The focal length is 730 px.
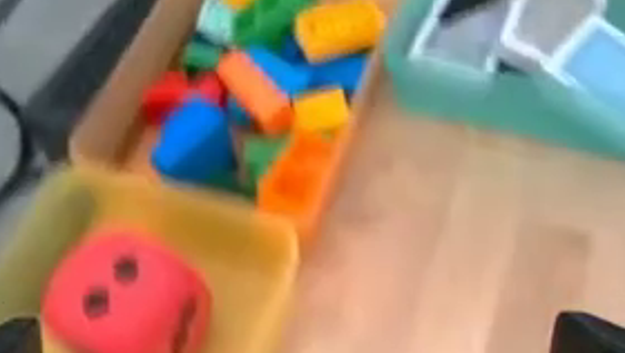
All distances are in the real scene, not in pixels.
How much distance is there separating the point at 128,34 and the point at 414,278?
1.081ft

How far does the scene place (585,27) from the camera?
1.788ft

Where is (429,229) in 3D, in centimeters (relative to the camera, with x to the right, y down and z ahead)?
(7.9, 3.7, 50.9)

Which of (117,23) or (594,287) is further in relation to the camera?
(117,23)

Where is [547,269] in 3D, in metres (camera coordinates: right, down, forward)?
(0.150, 0.060, 0.485)

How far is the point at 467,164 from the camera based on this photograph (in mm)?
537

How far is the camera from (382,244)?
1.655 feet

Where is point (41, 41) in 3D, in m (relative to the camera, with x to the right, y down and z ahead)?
(-0.732, -0.365, 1.894)

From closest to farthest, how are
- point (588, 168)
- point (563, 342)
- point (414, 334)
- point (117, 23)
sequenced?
1. point (563, 342)
2. point (414, 334)
3. point (588, 168)
4. point (117, 23)

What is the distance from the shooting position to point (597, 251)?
490mm

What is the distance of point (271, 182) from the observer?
1.600 ft

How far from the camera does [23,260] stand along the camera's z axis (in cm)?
46.5

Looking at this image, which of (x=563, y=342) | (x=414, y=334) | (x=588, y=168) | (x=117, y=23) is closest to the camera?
(x=563, y=342)

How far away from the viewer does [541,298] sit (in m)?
0.473

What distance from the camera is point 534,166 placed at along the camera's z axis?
53.1cm

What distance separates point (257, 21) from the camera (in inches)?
22.94

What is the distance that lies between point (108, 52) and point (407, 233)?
0.999 ft

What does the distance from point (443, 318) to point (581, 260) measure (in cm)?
9.8

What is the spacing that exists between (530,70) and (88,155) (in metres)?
0.325

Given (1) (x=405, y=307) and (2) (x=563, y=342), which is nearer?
(2) (x=563, y=342)

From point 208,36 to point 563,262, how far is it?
12.79 inches

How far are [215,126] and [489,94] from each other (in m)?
0.195
